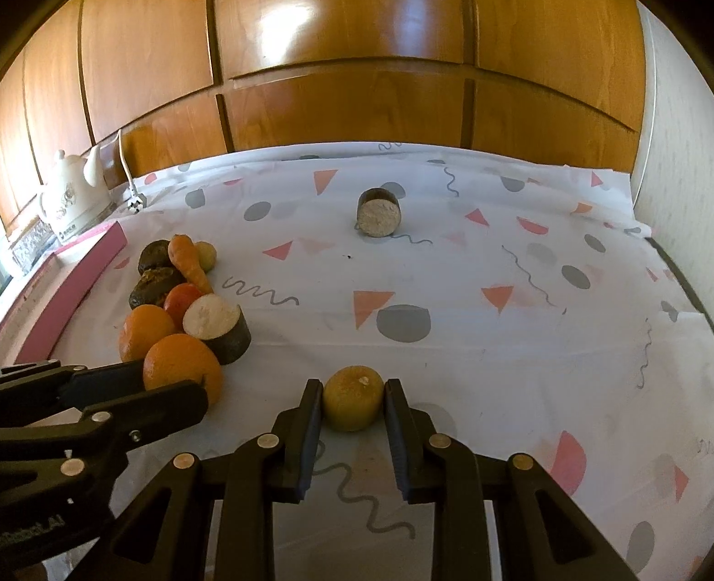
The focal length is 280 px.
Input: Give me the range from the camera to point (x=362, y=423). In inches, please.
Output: It's 4.0 inches away.
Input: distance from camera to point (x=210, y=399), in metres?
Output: It's 0.106 metres away.
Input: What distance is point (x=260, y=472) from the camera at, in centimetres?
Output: Close to 6.0 centimetres.
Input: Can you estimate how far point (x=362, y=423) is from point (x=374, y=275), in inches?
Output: Somewhere around 4.1 inches.
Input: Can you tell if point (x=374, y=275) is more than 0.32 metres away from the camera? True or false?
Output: False
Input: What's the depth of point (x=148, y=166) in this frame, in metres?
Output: It's roughly 0.410 metres from the lens.
